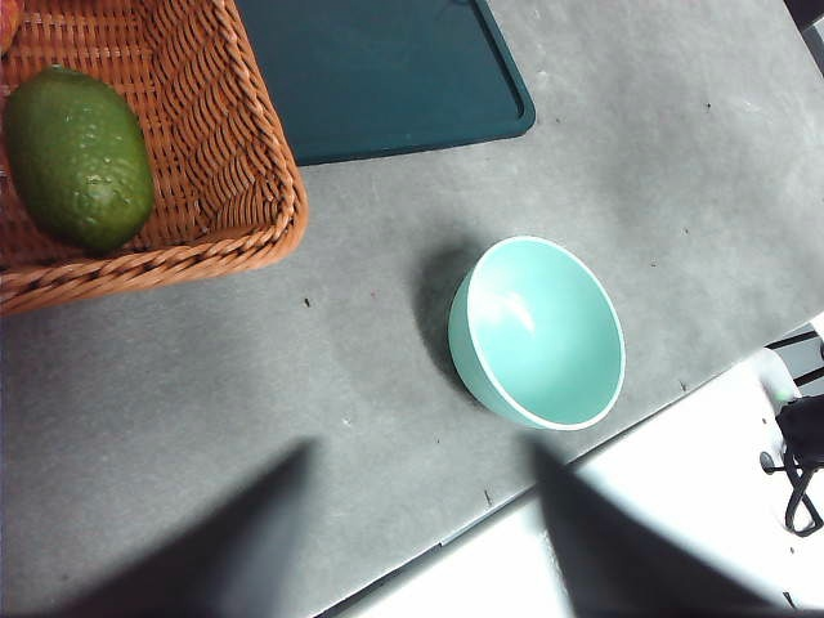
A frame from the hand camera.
1. Is the wicker basket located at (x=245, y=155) sitting left or right of the fingertips? Answer in JSON.
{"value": "left"}
2. wrist view, how much up or down to line the jaws with the wicker basket in cm? Answer in JSON. Use signs: + is up.
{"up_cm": 4.0}
3. How far ahead of the fingertips is the wicker basket, measured along the gripper's pointing direction in cm? Answer in JSON.
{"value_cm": 20.0}
